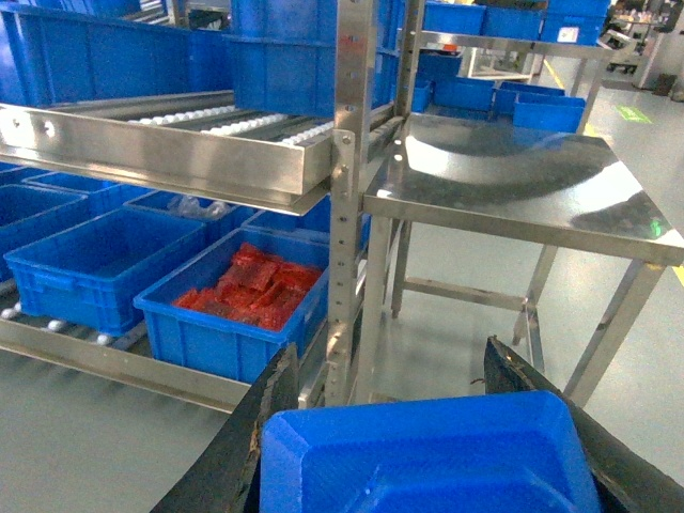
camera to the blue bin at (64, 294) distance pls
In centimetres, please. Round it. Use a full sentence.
The camera is separated from the blue bin at (64, 294) by 105 centimetres.

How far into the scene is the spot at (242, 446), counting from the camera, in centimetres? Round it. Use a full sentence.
From the lens, the spot at (242, 446) is about 7 centimetres away.

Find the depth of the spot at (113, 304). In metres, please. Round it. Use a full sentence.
From the lens, the spot at (113, 304) is about 1.02 metres away.

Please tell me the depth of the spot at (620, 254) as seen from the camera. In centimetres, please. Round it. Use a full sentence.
From the lens, the spot at (620, 254) is about 73 centimetres away.

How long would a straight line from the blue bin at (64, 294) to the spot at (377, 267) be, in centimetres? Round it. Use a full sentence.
The real-world distance between the blue bin at (64, 294) and the spot at (377, 267) is approximately 77 centimetres.

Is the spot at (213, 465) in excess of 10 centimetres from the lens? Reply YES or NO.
NO.

